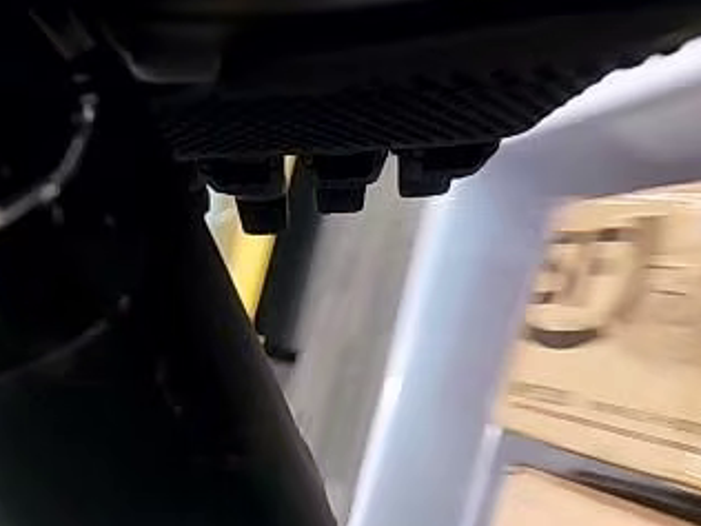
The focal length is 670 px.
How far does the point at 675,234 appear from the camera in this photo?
32.2cm

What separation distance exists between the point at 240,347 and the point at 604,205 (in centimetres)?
30.7

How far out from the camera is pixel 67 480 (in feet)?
0.244

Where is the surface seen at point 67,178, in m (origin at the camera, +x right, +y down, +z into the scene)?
(-0.027, -0.008, 0.063)

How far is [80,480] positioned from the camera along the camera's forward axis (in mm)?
75

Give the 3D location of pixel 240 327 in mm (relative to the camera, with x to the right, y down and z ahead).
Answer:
(-15, 8, 88)

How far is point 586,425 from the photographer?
324mm

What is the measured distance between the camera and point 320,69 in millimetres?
66

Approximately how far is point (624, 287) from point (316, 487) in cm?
27.3

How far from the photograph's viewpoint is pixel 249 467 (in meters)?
0.088

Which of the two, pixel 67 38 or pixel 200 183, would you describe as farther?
pixel 200 183

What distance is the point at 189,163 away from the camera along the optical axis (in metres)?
0.081

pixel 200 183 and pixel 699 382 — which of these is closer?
pixel 200 183

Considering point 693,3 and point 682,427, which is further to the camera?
point 682,427

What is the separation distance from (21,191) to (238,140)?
0.078ft

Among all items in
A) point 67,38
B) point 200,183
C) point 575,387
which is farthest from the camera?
point 575,387

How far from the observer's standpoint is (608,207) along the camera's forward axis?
0.357m

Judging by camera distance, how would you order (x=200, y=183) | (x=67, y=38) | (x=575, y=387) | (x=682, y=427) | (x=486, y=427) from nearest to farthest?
(x=67, y=38)
(x=200, y=183)
(x=682, y=427)
(x=575, y=387)
(x=486, y=427)

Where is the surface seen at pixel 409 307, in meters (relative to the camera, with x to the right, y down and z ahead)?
(0.041, 0.032, 0.481)

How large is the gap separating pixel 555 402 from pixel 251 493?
0.929 feet

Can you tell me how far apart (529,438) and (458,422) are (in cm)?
11.8

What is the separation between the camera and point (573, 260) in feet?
1.202

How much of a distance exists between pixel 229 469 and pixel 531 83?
2.26 inches
